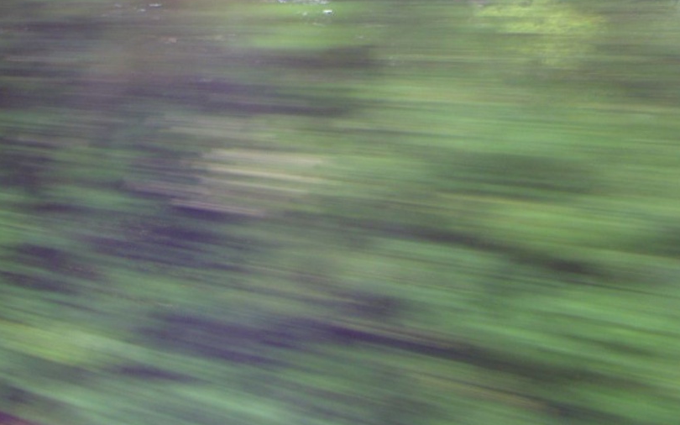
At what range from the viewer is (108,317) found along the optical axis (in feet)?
14.5

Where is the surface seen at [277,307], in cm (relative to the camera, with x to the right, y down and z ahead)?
(-29, 42, 382)

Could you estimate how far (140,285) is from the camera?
148 inches

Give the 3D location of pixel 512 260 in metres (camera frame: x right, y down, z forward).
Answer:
(0.74, 0.21, 3.84)

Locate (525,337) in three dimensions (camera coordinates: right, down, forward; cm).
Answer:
(68, 45, 328)

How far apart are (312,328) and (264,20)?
1398 mm

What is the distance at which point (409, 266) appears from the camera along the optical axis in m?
3.51

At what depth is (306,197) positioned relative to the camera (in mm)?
3613

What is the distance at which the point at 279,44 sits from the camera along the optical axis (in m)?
3.59

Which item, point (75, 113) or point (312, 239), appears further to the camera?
point (75, 113)

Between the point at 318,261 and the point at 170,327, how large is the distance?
4.90 ft

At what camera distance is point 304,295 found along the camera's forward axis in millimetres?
3475

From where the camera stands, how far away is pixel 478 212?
3.43 metres

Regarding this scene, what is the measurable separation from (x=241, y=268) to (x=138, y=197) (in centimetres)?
80

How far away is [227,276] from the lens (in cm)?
458

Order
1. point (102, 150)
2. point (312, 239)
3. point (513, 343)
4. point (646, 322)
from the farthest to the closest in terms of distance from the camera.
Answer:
point (102, 150)
point (312, 239)
point (513, 343)
point (646, 322)

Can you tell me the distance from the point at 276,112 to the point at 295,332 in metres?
1.05

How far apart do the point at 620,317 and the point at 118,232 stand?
2.40 meters

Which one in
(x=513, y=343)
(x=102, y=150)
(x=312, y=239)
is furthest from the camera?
(x=102, y=150)

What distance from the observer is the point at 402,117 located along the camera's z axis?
380 cm

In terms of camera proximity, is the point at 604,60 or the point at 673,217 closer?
the point at 673,217

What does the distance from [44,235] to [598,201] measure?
9.46 feet
